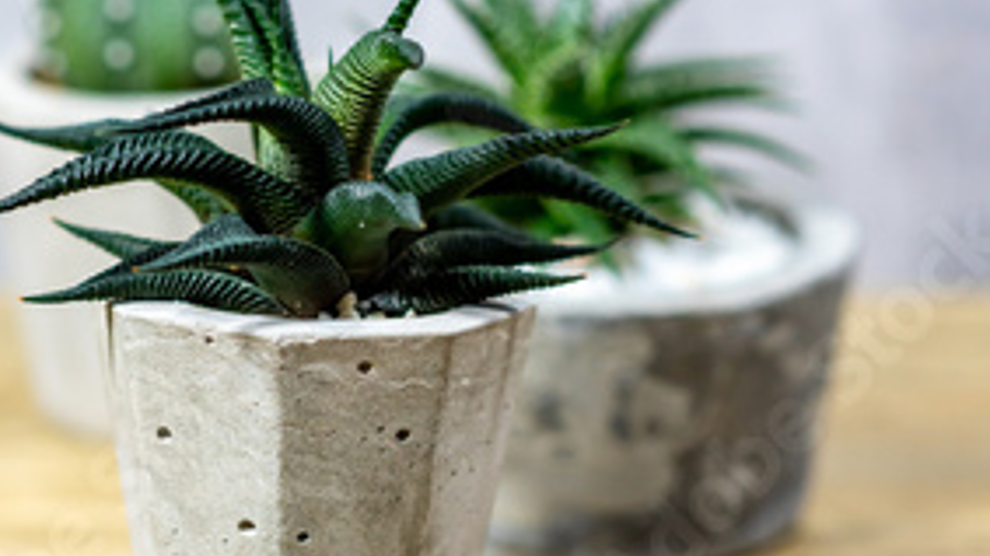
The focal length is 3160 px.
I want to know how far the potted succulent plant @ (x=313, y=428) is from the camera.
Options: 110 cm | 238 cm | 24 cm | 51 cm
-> 51 cm
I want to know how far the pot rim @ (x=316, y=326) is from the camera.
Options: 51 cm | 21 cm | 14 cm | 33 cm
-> 51 cm
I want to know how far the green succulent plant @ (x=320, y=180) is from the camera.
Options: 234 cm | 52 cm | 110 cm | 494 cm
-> 52 cm
